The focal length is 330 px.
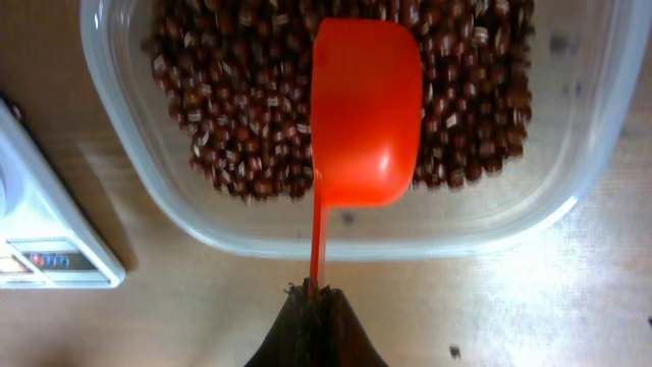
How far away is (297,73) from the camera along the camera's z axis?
12.6 centimetres

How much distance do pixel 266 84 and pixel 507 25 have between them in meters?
0.086

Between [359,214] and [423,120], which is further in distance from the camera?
[359,214]

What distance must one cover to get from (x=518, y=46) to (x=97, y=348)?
1.567 feet

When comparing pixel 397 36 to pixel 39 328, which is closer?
pixel 397 36

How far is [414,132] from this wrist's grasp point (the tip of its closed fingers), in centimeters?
5.7

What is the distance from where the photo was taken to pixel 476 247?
0.679ft

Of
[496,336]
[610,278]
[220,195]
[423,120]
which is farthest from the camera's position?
[496,336]

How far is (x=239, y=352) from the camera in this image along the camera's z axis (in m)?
0.320

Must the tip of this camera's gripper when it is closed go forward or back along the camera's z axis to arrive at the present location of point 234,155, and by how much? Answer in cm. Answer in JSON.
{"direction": "forward", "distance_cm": 4.7}

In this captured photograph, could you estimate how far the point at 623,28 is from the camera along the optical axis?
13.7 centimetres

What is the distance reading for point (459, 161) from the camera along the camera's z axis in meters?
0.131

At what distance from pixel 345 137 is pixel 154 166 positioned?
0.080m

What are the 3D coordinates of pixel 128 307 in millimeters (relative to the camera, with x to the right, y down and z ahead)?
(-188, 121, 317)

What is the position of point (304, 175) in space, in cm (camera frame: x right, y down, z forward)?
(-0.8, -0.3, 14.7)

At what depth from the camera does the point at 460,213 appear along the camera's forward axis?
7.74 inches

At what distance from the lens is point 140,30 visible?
11.2 cm

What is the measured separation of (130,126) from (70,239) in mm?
184

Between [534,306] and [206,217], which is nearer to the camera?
[206,217]

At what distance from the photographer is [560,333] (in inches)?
9.06

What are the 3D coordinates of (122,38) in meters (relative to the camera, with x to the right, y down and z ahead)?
(-0.066, -0.048, 0.108)

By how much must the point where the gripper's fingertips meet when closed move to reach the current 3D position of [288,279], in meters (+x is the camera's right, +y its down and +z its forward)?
(-0.026, 0.040, 0.159)

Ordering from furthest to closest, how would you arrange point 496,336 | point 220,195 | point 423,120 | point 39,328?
point 39,328 > point 496,336 > point 220,195 > point 423,120

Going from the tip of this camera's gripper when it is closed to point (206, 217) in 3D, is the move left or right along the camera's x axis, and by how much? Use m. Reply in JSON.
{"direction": "left", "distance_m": 0.050}

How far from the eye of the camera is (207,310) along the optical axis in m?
0.295

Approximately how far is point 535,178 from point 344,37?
14.2 centimetres

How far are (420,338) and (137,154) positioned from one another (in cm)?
24.2
